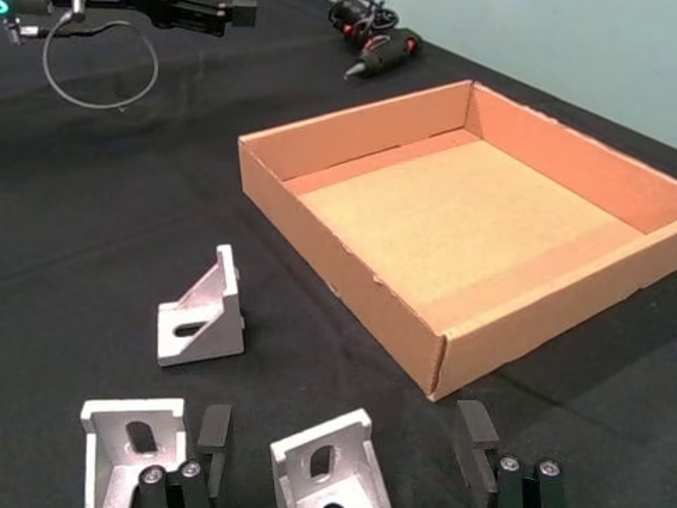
**Of the two, pixel (547, 273) and pixel (585, 21), which one is farther back?**
Pixel (585, 21)

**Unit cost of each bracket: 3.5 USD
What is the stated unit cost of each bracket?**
The stated unit cost of each bracket is 3.5 USD.

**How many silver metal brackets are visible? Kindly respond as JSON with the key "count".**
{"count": 3}

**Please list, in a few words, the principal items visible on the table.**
Metal brackets, cardboard box, corded tool

**distance from camera to pixel (281, 105)?**
48.3cm

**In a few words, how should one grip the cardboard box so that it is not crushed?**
Gently, by one side wall

**Of the box at (333, 263) and the angle iron at (332, 483), which sits deeper in the scene?**
The box

